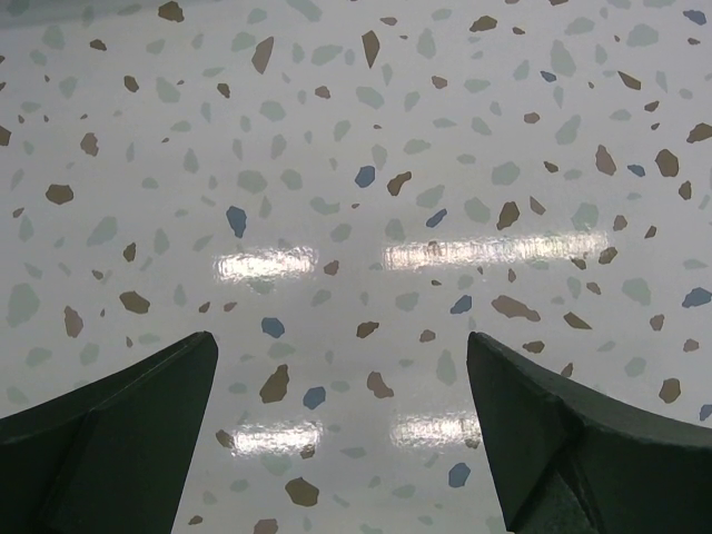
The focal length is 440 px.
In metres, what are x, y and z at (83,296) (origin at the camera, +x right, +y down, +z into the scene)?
(-0.183, 0.017, 0.281)

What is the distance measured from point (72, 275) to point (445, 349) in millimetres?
248

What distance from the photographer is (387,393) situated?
0.270 meters

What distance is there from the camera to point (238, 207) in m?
0.285

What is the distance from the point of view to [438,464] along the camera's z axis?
0.264 metres

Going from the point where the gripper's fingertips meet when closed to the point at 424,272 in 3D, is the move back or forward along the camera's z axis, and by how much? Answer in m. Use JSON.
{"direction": "forward", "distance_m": 0.129}

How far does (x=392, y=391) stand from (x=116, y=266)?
19.7cm

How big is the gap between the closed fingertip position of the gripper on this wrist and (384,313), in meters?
0.129

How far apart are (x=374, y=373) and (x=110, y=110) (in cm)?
25.2

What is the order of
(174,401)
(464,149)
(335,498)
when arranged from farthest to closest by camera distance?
(464,149) → (335,498) → (174,401)

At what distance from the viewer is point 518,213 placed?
27.9cm

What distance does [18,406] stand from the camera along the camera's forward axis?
275 mm

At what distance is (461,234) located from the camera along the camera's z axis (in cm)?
27.9

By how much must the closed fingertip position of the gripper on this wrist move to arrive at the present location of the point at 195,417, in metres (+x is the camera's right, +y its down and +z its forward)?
(-0.042, 0.020, -0.019)

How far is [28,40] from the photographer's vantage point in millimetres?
302

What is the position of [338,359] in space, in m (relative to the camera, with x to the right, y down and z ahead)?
(-0.015, 0.056, 0.273)

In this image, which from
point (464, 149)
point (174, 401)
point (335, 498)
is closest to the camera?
point (174, 401)

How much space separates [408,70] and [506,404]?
0.816 ft

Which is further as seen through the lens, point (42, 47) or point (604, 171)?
point (42, 47)

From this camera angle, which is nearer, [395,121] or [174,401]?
[174,401]

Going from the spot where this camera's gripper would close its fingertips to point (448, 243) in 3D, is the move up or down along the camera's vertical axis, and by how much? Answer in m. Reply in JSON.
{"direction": "up", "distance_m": 0.042}

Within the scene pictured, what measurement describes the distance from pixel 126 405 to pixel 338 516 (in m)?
0.213

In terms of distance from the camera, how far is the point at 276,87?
29.3 centimetres

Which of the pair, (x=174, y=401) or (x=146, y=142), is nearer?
(x=174, y=401)

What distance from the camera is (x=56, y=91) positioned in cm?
29.8

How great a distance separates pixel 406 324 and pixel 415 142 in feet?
0.391

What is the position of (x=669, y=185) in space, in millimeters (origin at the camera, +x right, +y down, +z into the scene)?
(199, -55, 279)
